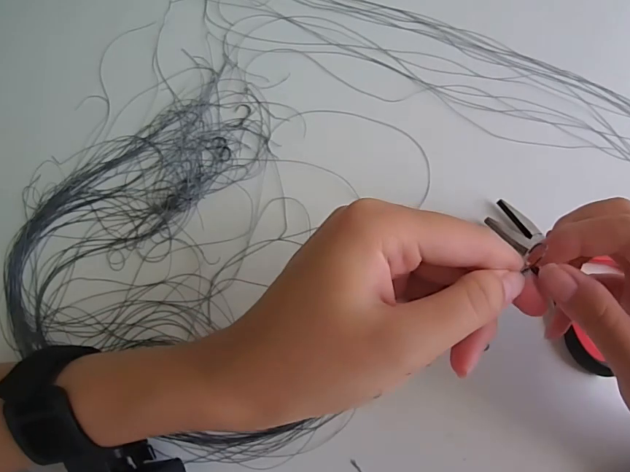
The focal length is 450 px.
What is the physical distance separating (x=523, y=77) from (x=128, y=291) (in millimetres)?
284

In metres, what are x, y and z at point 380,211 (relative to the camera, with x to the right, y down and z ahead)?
(0.020, -0.008, 0.140)

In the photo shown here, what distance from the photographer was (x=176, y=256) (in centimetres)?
23.1

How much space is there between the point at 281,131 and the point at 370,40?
91mm

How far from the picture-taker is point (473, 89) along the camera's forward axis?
268 millimetres

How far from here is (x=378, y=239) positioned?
13.4 cm

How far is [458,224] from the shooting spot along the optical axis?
0.469ft

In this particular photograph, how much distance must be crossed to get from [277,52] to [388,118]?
85mm

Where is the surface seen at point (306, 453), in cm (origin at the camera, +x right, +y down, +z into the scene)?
(-0.7, 10.8, 20.5)

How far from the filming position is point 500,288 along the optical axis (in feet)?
0.453

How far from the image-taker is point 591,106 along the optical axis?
0.268m

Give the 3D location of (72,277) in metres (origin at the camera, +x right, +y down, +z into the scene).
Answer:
(-0.139, 0.024, 0.229)

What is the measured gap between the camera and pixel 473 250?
14.1cm

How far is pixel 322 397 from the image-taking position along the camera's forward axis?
0.420 ft

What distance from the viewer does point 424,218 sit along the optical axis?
5.55 inches
